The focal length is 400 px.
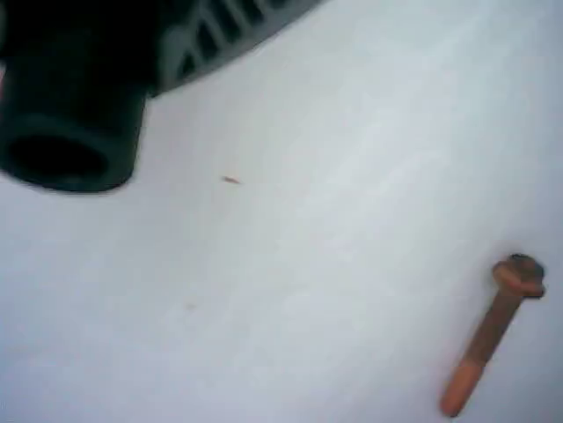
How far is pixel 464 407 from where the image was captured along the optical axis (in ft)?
0.772

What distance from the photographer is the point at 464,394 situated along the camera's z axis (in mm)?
232

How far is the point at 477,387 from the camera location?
240mm

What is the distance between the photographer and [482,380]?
0.242m
